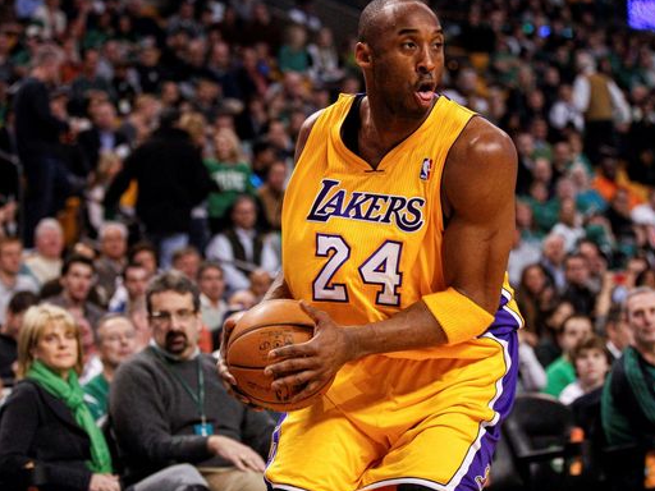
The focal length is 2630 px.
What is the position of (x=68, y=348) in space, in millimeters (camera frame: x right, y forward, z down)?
(-1197, 12145, 476)

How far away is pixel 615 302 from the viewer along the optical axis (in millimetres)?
22499

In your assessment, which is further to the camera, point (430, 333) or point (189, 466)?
point (189, 466)

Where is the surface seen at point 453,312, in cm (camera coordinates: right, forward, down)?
(37, 766, 20)

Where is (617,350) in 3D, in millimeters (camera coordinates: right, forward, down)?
(2080, 18860, 758)

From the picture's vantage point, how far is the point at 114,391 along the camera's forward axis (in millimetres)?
12278

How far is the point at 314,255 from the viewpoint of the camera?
26.2 feet

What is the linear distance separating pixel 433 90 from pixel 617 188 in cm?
2575

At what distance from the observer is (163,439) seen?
11943mm

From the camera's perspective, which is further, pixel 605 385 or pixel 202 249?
pixel 202 249

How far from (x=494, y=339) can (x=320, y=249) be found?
2.08 ft

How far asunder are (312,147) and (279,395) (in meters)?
1.43

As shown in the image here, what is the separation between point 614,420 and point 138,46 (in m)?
17.1

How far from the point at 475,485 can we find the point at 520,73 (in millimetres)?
30330

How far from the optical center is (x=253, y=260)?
71.8 ft

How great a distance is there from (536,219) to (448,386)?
19.8 meters

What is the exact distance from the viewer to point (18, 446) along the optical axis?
11420 millimetres

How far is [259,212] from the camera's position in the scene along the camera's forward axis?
76.3 feet

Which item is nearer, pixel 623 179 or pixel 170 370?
pixel 170 370

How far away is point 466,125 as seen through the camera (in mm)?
7963

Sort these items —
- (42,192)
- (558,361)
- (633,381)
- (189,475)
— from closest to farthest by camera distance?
(189,475) < (633,381) < (558,361) < (42,192)

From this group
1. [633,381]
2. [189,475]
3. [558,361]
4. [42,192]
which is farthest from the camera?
[42,192]

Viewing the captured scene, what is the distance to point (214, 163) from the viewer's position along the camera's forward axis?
75.0 ft
